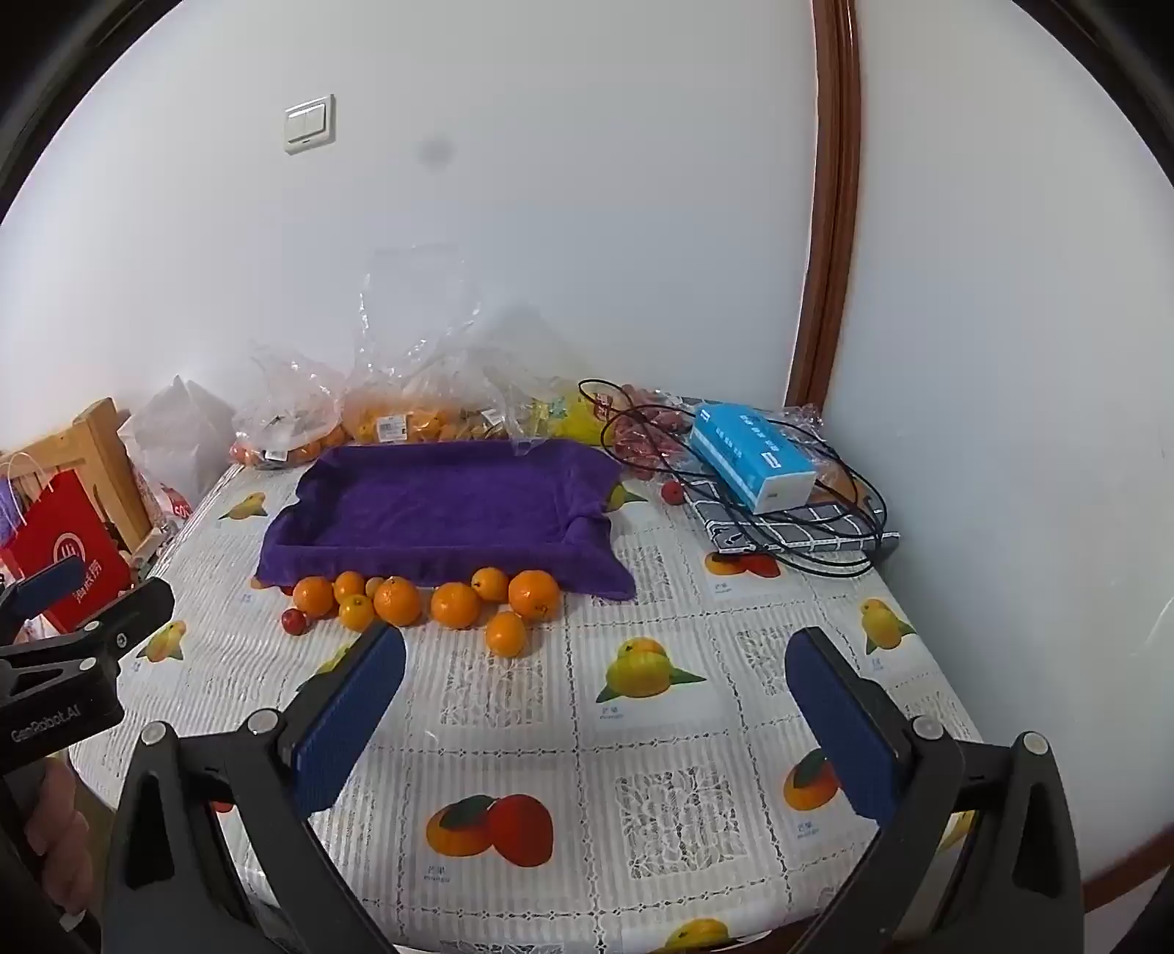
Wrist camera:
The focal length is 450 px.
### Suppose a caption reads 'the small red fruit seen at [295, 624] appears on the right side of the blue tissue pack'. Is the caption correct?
No.

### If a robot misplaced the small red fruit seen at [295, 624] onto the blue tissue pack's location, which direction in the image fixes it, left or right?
Left.

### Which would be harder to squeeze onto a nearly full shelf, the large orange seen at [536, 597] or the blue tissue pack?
The blue tissue pack.

